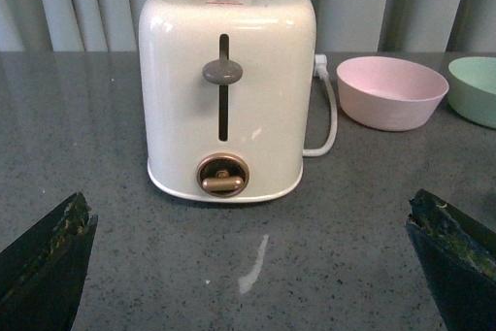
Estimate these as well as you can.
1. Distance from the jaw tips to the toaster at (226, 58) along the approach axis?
154 mm
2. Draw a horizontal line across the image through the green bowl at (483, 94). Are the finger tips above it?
no
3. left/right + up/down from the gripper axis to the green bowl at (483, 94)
282 mm right, 114 mm down
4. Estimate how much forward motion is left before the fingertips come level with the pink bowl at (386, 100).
266 mm
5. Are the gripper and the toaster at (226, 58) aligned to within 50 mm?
yes
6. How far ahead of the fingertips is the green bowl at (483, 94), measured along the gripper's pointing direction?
283 mm
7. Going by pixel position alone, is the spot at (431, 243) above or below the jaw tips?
below
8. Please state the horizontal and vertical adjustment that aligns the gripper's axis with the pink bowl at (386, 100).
171 mm right, 112 mm down
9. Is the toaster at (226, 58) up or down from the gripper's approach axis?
down
